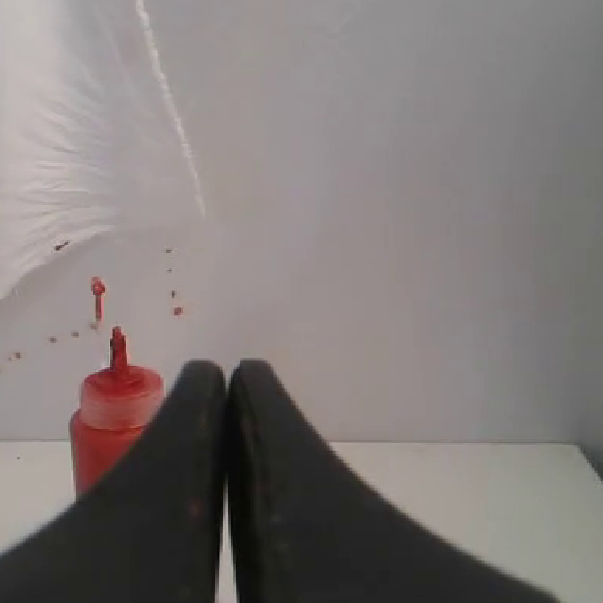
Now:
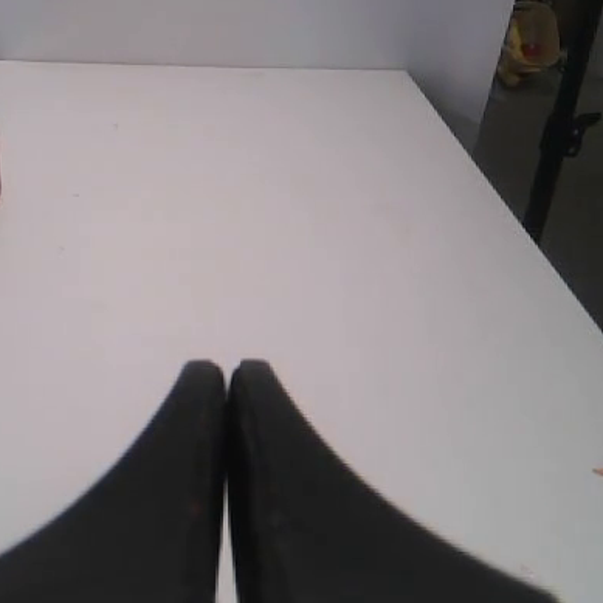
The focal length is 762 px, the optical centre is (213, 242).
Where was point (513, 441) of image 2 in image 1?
out of view
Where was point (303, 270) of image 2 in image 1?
out of view
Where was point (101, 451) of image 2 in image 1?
out of view
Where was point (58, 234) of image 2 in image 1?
out of view
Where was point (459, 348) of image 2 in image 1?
out of view
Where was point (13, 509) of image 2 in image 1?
out of view
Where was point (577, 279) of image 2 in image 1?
out of view
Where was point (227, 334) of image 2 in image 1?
out of view
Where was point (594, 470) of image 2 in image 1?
out of view
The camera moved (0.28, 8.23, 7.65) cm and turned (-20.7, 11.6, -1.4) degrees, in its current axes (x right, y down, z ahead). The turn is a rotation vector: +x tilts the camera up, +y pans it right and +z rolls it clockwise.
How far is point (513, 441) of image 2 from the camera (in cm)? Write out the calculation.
Same point in image 1: out of view, so can't triangulate
Depth by eye: about 35.5 cm
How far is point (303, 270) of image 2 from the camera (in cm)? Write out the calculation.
Same point in image 1: out of view, so can't triangulate
Depth by eye: about 45.7 cm
